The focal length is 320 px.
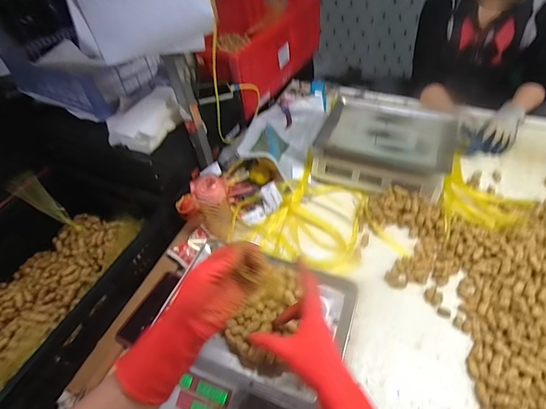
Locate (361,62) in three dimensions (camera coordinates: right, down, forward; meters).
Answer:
(0.699, -1.123, 2.532)

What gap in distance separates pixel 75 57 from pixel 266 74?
23.91 inches

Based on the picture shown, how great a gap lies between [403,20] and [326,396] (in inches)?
101.21

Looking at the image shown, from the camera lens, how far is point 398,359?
2.002 ft

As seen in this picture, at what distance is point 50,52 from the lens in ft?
3.296

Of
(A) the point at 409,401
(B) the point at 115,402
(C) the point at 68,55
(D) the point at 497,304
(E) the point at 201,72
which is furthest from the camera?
(C) the point at 68,55

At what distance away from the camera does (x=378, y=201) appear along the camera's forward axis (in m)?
0.843

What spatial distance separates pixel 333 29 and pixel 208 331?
8.414 feet

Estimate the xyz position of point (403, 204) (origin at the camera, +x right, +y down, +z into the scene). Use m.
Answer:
(0.333, 0.001, 0.807)

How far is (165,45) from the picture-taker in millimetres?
611

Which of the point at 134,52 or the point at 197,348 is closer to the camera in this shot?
the point at 197,348

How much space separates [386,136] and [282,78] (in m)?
0.500

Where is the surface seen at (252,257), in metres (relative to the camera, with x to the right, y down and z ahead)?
(-0.023, 0.060, 0.360)

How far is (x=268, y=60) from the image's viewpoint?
107.6 cm

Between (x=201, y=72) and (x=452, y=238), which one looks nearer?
(x=452, y=238)

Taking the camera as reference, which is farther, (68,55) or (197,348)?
(68,55)

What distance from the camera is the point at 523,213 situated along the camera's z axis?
2.567 feet

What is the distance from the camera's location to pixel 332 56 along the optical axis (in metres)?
2.547

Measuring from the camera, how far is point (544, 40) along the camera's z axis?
0.964m

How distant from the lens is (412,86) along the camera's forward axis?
120.2 centimetres

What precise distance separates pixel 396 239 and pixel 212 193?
48.3 cm

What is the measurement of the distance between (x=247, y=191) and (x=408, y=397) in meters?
0.598

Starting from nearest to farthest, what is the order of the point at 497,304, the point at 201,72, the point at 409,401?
1. the point at 409,401
2. the point at 497,304
3. the point at 201,72
